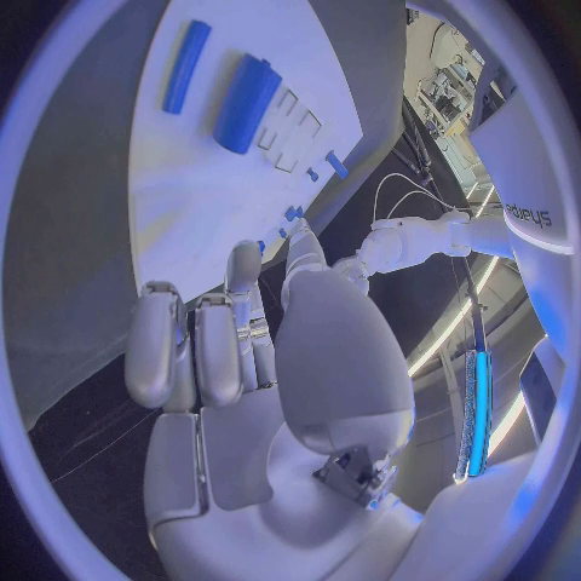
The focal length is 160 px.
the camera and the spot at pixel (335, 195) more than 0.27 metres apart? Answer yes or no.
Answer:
yes
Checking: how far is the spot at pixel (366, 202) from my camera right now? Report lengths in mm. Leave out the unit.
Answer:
675
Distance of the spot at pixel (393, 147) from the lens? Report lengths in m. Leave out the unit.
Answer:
0.536
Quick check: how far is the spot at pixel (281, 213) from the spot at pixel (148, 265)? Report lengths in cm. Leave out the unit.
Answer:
24.9
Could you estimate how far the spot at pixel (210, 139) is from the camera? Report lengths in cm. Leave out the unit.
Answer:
11.0
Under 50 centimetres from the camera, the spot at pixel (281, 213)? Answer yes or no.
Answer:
yes
